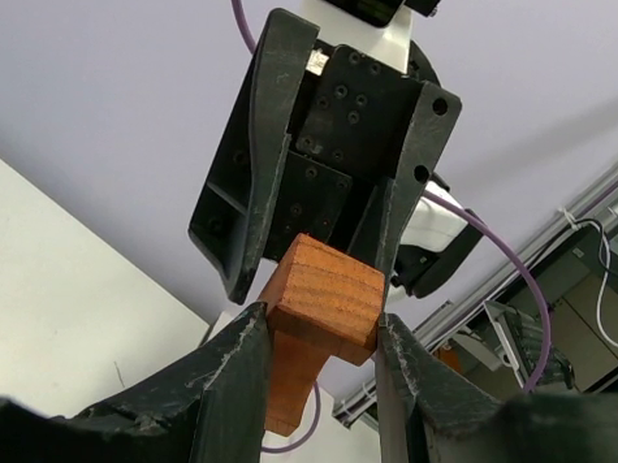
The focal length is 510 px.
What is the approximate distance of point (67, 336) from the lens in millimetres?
642

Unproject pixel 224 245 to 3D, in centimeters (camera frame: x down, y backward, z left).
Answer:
(0.6, -20.1, 3.3)

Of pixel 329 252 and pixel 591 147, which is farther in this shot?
pixel 591 147

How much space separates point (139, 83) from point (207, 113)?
0.357ft

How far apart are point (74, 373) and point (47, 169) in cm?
39.0

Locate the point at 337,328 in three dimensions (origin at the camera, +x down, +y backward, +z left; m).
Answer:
(0.025, -0.131, -0.007)

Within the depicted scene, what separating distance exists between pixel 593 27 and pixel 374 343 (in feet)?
2.578

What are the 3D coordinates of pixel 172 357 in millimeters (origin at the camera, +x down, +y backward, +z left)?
(184, -750, 199)

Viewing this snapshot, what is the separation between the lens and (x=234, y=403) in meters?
0.094

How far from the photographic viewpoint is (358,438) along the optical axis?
937mm

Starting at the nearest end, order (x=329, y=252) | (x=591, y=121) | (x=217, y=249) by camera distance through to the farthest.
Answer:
(x=329, y=252) < (x=217, y=249) < (x=591, y=121)

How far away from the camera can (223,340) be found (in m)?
0.114

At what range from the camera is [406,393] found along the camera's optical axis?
82mm

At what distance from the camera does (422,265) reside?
0.531 metres

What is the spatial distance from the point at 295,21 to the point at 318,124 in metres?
0.042

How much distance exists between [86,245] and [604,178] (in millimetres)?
816

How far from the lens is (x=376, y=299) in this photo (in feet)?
0.473

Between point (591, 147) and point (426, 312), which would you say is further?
point (426, 312)

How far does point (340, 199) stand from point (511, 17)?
2.117 feet

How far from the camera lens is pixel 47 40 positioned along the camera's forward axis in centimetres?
79.5

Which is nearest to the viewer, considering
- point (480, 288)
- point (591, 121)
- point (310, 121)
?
point (310, 121)

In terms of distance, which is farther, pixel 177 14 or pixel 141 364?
pixel 177 14

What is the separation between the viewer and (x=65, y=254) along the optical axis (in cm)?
75.7
